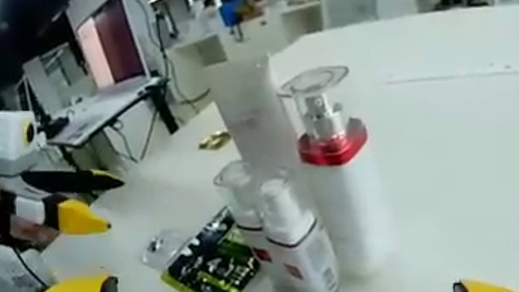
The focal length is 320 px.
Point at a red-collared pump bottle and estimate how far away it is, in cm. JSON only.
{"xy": [340, 168], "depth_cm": 18.2}
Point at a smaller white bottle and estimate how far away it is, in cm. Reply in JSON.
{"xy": [296, 253], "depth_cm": 19.4}
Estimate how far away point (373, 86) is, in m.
0.574
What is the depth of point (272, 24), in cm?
263.2
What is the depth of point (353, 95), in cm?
56.6
